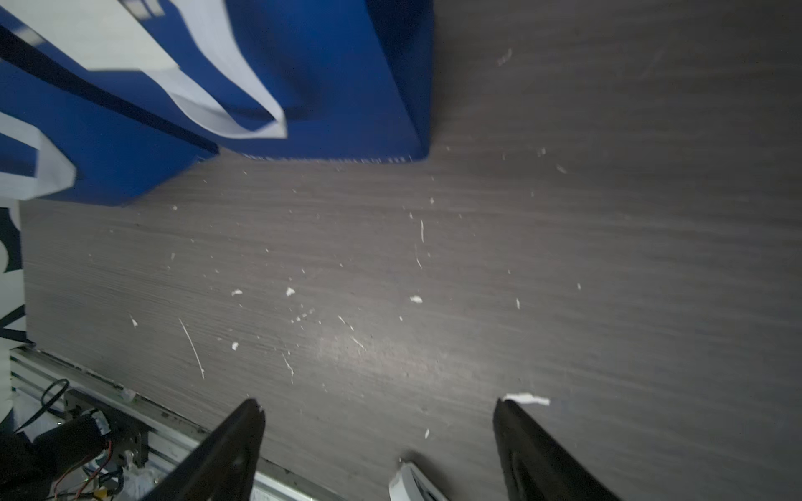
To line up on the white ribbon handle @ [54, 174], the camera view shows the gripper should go up.
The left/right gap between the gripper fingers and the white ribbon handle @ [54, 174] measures 31 centimetres left.
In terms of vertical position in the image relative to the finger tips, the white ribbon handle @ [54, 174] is further up.
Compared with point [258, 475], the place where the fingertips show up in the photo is higher.
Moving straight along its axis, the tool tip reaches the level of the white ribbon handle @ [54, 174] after 20 centimetres.
